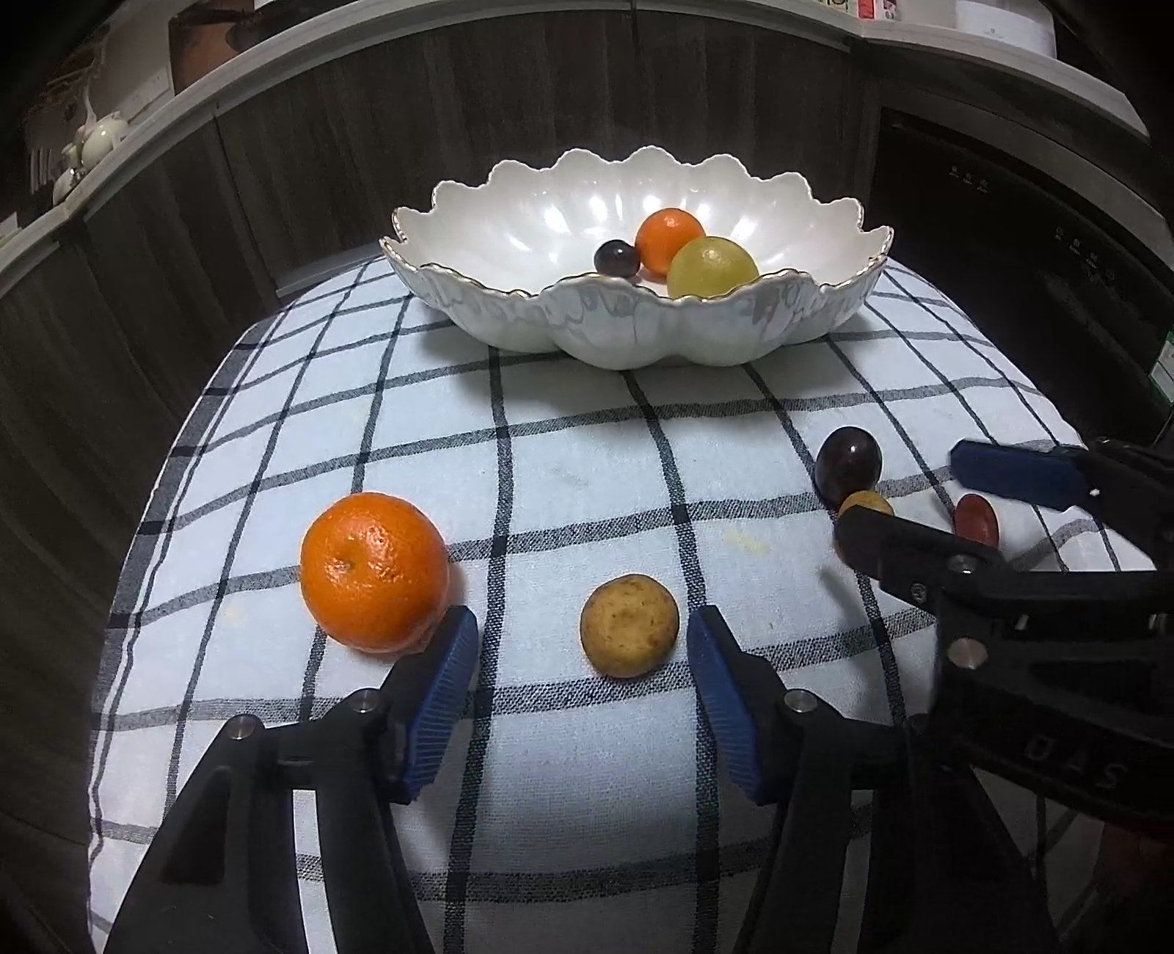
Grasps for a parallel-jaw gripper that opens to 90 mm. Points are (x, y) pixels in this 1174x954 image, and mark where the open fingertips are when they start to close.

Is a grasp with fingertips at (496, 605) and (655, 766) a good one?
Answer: No

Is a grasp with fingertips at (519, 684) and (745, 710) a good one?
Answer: No

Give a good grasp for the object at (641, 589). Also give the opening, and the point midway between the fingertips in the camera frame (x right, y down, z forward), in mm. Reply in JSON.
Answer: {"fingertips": [[544, 622], [736, 639]], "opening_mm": 54, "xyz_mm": [16, 36, 118]}

